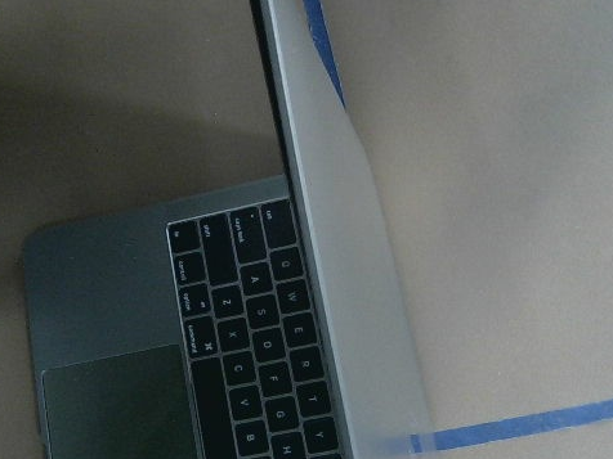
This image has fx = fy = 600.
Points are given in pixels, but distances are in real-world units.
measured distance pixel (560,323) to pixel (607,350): 2.6 centimetres.
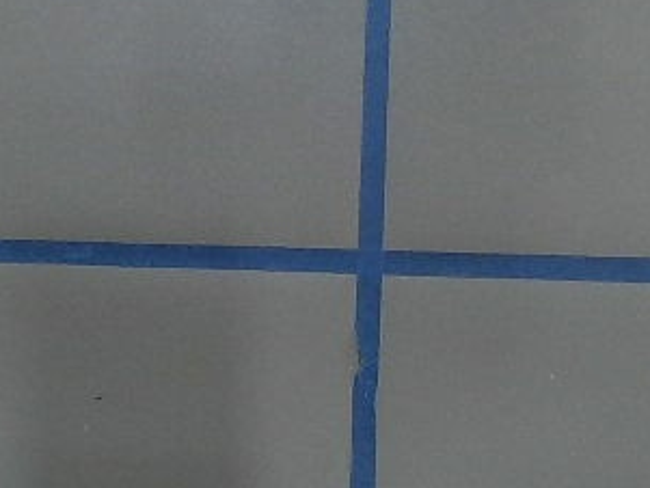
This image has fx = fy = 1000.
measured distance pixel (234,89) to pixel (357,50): 5.3 centimetres.
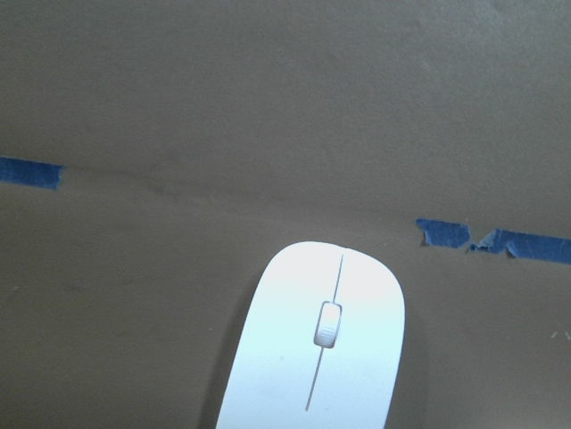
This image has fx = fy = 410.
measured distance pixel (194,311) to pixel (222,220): 3.8 centimetres.
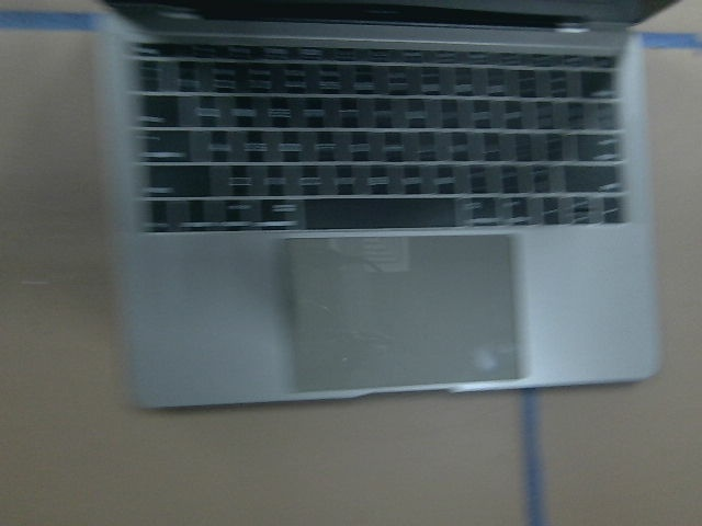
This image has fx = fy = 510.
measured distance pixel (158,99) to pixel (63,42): 5.9 centimetres.
